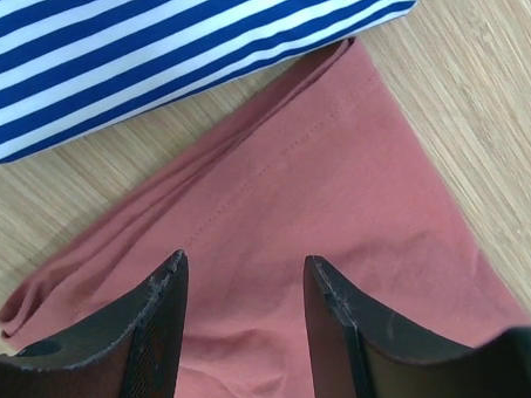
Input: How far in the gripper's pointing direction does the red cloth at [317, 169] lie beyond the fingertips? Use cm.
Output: 6.8 cm
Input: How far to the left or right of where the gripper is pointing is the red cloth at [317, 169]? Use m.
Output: Right 0.031 m
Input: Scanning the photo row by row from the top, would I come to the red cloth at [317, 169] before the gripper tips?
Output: Yes
